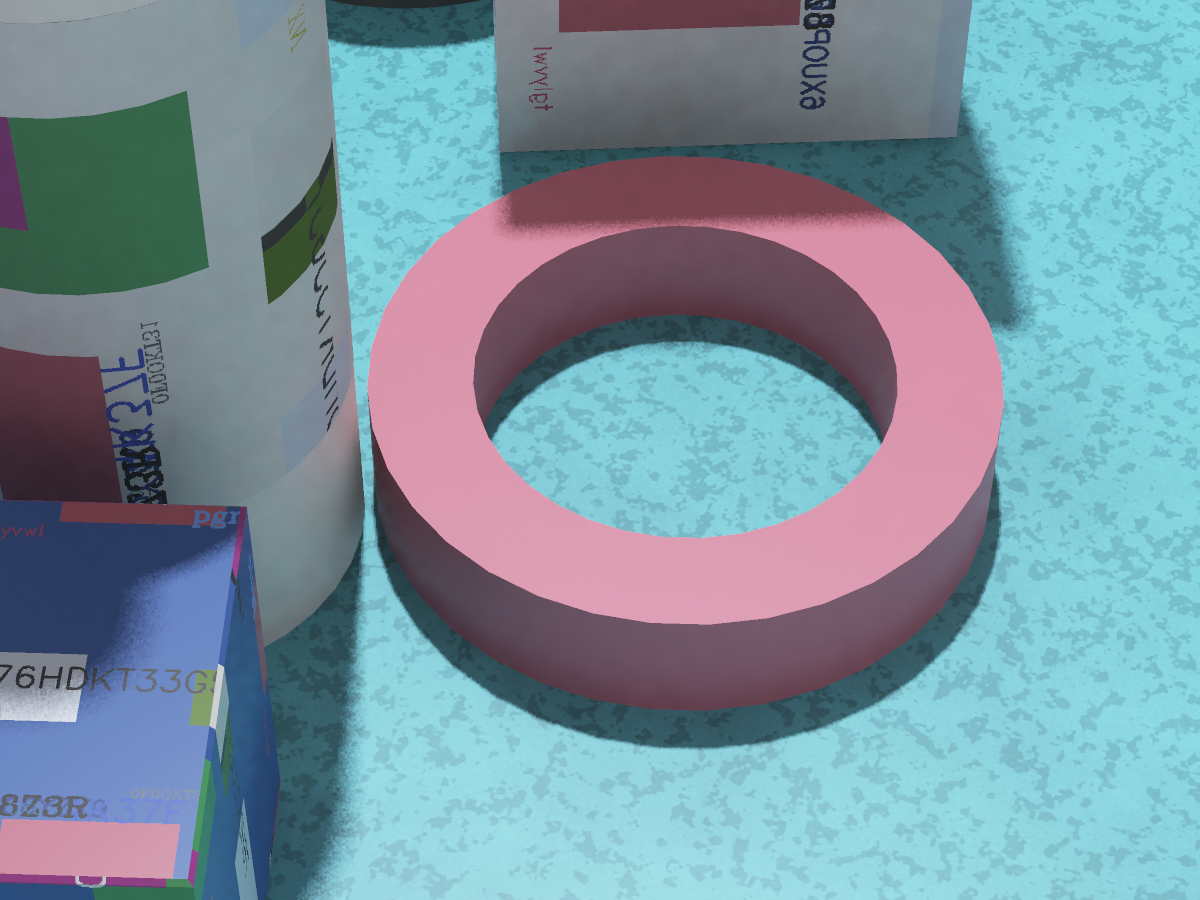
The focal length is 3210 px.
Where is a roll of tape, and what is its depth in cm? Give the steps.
Location: (683, 592)
Opposite edges: (370, 425), (997, 441)
Span in the image = √((997 − 370)² + (441 − 425)²) = 627 px
Physical span ≈ 11.0 cm
Depth = focal length × physical span / span in the image = 3210 × 11.0 / 627 = 56.3 cm
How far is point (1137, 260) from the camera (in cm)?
62.8
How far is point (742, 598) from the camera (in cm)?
54.1
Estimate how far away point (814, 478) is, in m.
0.591
